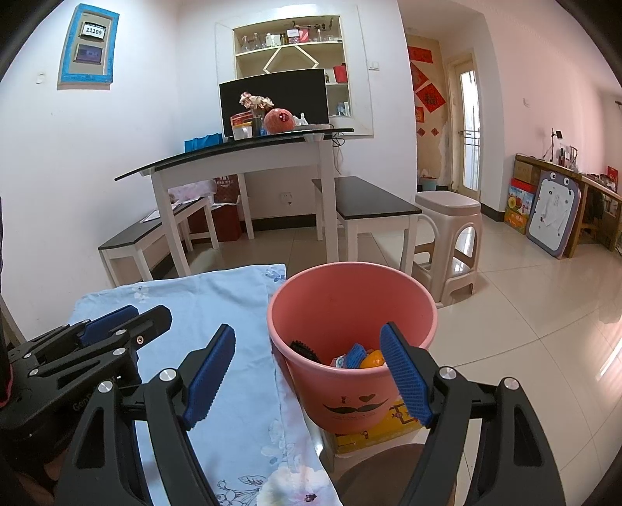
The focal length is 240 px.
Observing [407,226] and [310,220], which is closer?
[407,226]

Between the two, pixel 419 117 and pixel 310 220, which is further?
pixel 419 117

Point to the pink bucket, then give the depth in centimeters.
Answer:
[393, 304], 36.7 centimeters

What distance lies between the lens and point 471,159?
7.717 ft

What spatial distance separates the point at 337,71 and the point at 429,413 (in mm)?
2049

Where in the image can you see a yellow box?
(373,434)

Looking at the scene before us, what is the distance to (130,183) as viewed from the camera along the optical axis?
3.667ft

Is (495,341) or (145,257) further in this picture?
(145,257)

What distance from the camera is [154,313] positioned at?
0.434 feet

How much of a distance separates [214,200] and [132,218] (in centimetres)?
70.6

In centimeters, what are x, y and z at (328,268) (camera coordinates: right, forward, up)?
(3.1, 39.2, -0.7)

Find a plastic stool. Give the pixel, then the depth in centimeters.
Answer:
(451, 234), 85.5 centimeters

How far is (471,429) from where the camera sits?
0.47 metres

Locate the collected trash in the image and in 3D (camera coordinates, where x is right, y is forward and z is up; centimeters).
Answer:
(356, 356), at (8.3, 39.4, -16.3)

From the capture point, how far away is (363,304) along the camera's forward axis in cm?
40.1

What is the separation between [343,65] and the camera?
1.38 meters

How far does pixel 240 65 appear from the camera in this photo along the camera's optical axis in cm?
143.0

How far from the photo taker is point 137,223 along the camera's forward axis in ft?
3.79

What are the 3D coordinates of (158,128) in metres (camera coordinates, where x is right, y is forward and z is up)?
(-1.130, 1.318, 1.017)

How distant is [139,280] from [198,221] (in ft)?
2.50

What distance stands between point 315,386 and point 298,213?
1825 millimetres
